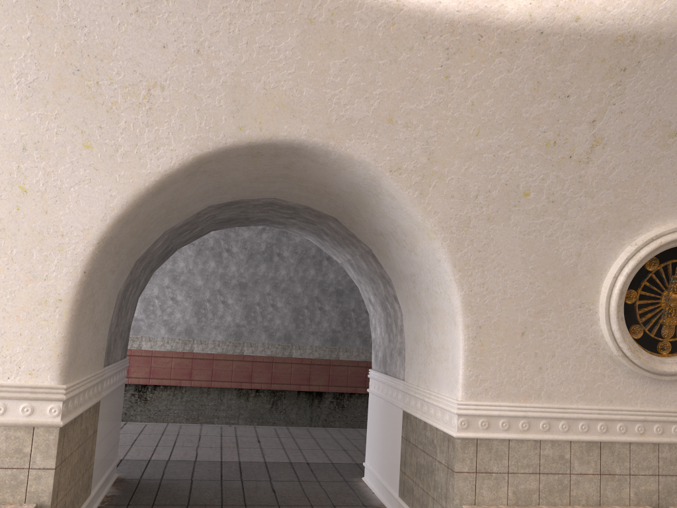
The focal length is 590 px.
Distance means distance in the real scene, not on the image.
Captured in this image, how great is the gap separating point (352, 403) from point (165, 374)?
389cm

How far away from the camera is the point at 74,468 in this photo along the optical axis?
13.9ft

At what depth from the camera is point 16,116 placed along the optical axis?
340cm

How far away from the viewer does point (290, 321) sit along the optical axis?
12168mm

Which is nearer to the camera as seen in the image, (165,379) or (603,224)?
(603,224)

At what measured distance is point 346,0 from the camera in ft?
10.4

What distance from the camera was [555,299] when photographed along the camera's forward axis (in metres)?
4.36

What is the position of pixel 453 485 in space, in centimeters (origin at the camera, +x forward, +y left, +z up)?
(420, -83, -166)

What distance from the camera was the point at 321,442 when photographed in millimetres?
8490

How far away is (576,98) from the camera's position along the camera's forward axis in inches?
146

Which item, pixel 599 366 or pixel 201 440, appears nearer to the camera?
pixel 599 366

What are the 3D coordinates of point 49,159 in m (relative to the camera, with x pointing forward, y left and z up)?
(3.53, 1.74, 0.57)

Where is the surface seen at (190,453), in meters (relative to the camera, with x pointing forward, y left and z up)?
(7.35, 1.86, -2.50)

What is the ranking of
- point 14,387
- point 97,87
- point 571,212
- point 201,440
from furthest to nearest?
1. point 201,440
2. point 571,212
3. point 14,387
4. point 97,87

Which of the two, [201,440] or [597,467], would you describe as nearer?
[597,467]

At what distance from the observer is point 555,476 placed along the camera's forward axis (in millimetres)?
4341

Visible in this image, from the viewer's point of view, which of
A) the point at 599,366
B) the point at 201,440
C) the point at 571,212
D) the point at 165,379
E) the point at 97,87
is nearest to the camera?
the point at 97,87

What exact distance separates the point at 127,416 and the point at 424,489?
842cm

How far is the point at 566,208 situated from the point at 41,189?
137 inches

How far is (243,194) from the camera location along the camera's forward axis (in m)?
5.21

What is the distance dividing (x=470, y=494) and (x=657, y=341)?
2070 mm

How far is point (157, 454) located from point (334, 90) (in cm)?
547

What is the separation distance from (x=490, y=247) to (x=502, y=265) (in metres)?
0.18
